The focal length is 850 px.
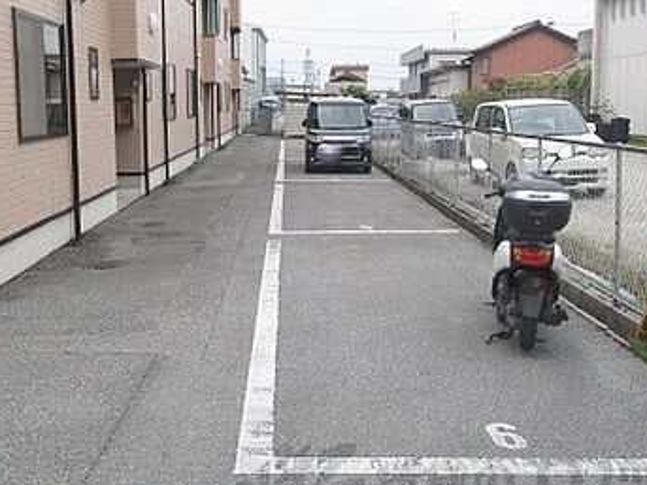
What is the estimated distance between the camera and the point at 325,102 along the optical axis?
21.4m

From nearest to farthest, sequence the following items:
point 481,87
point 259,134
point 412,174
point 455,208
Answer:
point 455,208
point 412,174
point 259,134
point 481,87

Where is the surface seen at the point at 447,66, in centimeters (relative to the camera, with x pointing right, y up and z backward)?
(966, 1368, -6667)

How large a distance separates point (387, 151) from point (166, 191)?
7081 mm

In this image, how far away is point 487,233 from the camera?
1048cm

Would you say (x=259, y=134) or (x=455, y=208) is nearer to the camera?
(x=455, y=208)

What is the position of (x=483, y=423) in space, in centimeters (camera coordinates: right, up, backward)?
(87, -99, -476)

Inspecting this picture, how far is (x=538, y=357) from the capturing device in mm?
5953

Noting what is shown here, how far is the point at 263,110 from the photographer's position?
46.4 m

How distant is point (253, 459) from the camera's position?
425 cm

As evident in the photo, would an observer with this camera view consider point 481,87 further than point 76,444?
Yes

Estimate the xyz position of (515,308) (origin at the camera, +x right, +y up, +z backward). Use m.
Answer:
(1.35, -0.46, -6.13)

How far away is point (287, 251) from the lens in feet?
32.7

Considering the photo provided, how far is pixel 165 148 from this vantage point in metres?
18.0

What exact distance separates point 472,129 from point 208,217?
162 inches

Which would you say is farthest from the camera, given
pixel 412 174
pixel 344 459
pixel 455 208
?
pixel 412 174

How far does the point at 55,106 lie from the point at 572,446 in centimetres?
742

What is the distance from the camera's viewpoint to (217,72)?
2832 centimetres

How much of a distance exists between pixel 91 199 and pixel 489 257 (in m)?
5.38

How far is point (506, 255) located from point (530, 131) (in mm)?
8917

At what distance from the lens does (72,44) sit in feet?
34.4

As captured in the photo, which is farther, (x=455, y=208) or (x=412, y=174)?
(x=412, y=174)

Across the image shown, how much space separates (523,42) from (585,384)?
2131 inches
